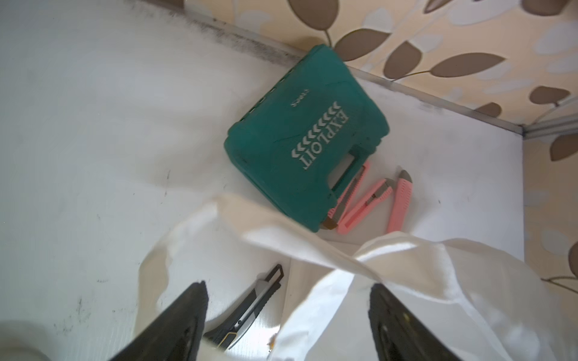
- fingertip plane to the green case at (316, 119): 0.262 m
- Aim at the green case at (316, 119) image vertical direction: Up
- left or right the green case at (316, 119): Right
